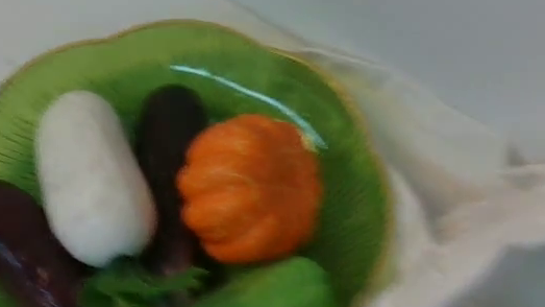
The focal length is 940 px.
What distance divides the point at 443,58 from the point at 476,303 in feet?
0.430

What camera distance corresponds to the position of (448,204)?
522 mm

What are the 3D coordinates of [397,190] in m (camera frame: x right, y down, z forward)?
(0.068, 0.020, 0.522)

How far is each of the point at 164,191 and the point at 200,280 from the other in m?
0.051

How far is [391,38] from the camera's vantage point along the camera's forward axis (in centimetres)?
52.5

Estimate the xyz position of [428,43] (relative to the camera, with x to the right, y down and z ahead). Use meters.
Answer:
(0.083, -0.059, 0.510)

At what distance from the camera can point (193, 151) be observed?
1.560 ft

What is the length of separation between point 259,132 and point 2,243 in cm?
13.6

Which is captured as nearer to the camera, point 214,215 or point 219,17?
point 214,215

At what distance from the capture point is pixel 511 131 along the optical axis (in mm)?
528

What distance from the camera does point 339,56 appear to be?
56.4cm

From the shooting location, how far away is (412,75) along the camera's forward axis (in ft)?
1.786

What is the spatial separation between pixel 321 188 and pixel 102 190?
12.4 centimetres

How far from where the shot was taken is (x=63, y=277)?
436 mm

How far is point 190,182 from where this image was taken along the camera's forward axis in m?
0.460

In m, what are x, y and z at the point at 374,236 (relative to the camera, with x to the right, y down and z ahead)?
(0.053, 0.043, 0.500)

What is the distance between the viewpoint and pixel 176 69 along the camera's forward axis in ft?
1.743

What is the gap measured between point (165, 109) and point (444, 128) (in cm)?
16.3

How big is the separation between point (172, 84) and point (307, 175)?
97 mm
